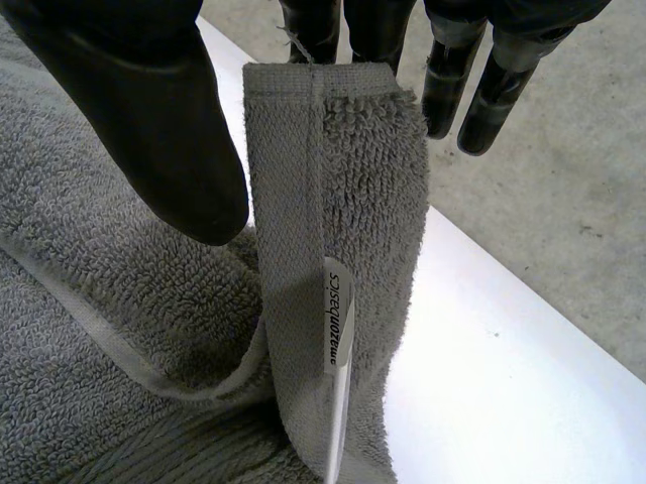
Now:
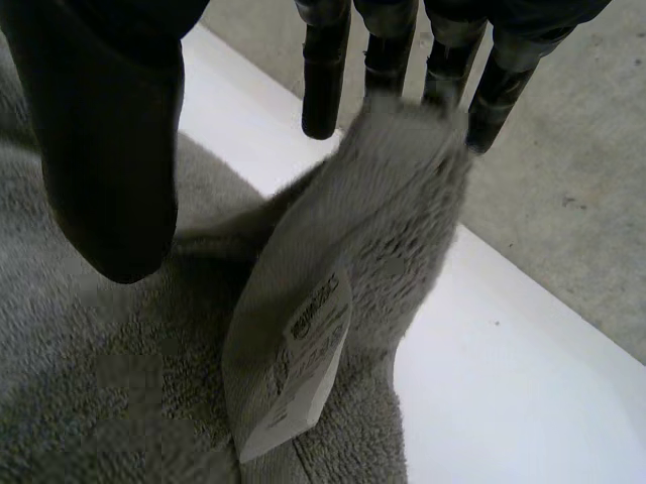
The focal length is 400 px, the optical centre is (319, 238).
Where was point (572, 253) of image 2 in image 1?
[587, 279]
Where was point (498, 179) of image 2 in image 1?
[516, 205]
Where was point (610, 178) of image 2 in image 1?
[625, 209]
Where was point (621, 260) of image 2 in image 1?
[636, 289]
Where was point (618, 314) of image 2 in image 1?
[633, 342]
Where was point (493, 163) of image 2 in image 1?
[510, 189]
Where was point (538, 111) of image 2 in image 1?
[556, 142]
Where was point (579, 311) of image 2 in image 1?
[594, 337]
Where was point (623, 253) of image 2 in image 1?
[638, 282]
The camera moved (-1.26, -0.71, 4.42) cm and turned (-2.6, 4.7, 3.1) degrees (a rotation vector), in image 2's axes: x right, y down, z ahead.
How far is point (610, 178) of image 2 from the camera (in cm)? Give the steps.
Same point in image 1: (625, 209)
Lens distortion: small
Corrected for the turn = (625, 209) rotated by (2.6, -4.7, -3.1) degrees = (575, 178)
Shift in x = 575 − 610 = -35 px
Pixels from centre = 575 − 319 = 256 px
Depth = (focal length × move right − pixels from centre × move ahead) / shift = (400 × (-1.26) − 256 × 4.42) / (-35) = (-504 − 1131.52) / (-35) = -1635.52 / (-35) = 46.7 cm
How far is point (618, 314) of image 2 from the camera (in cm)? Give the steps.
Same point in image 1: (633, 342)
Lens distortion: small
Corrected for the turn = (633, 342) rotated by (2.6, -4.7, -3.1) degrees = (585, 302)
Shift in x = 585 − 618 = -33 px
Pixels from centre = 585 − 319 = 266 px
Depth = (focal length × move right − pixels from centre × move ahead) / shift = (400 × (-1.26) − 266 × 4.42) / (-33) = (-504 − 1175.72) / (-33) = -1679.72 / (-33) = 50.9 cm
